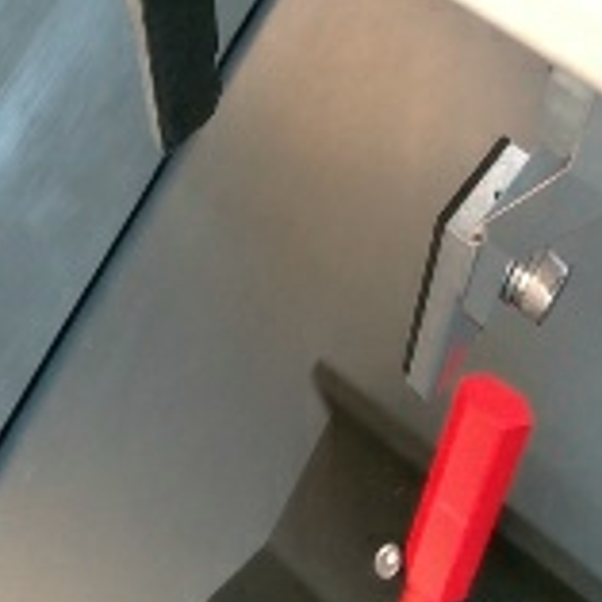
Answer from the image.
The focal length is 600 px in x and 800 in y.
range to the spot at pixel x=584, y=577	189 millimetres
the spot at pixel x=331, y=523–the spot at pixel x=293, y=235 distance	113 millimetres
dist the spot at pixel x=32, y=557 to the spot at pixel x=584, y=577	247 millimetres
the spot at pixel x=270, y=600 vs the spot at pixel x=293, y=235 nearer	The spot at pixel x=270, y=600
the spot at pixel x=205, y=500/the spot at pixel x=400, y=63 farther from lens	The spot at pixel x=400, y=63
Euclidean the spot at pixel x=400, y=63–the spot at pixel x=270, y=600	217 millimetres
